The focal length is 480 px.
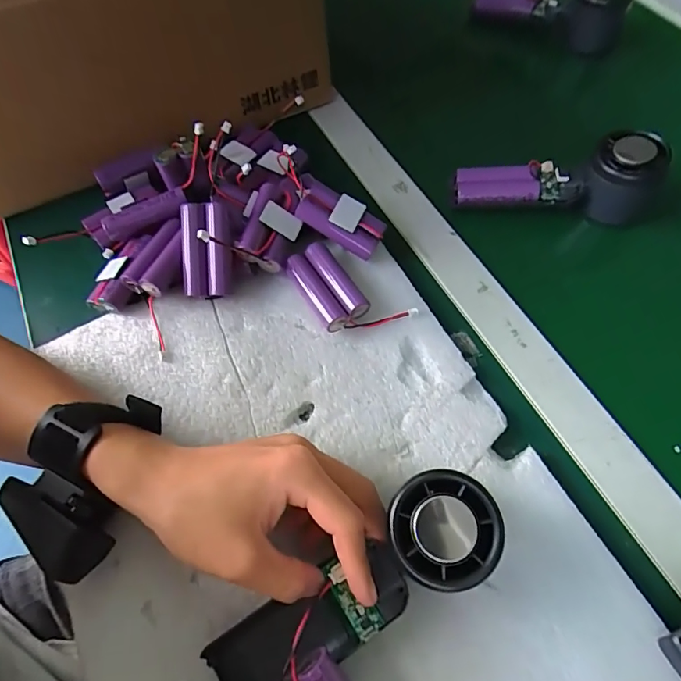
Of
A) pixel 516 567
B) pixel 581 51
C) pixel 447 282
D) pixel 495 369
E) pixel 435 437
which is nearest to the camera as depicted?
pixel 516 567

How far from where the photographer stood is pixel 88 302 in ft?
1.183

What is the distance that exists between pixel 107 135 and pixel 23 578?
421 millimetres

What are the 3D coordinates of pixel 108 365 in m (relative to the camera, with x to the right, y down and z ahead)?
(-0.166, 0.018, 0.340)

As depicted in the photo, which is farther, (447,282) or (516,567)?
(447,282)

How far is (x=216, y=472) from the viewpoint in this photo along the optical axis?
233 mm

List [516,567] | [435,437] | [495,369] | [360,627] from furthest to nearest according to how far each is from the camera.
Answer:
[495,369] > [435,437] > [516,567] > [360,627]

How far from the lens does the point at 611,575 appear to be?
264 millimetres

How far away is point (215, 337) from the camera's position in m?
0.343

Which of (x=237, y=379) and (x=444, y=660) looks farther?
(x=237, y=379)

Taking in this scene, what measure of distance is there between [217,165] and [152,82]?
0.261 feet

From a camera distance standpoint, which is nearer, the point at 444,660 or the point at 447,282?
the point at 444,660

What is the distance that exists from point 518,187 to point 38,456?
1.271 ft

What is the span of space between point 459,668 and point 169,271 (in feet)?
1.052

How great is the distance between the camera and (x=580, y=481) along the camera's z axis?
0.297 metres

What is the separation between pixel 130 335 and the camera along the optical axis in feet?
1.142

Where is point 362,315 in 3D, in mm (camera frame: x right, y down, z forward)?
(16, -18, 341)

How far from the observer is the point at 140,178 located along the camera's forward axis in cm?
40.4

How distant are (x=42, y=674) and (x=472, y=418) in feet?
1.170

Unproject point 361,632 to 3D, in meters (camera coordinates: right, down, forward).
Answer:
(0.010, 0.146, 0.238)

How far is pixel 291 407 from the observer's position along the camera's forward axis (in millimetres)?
321

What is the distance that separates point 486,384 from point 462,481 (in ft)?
0.346

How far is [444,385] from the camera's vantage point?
0.322 meters
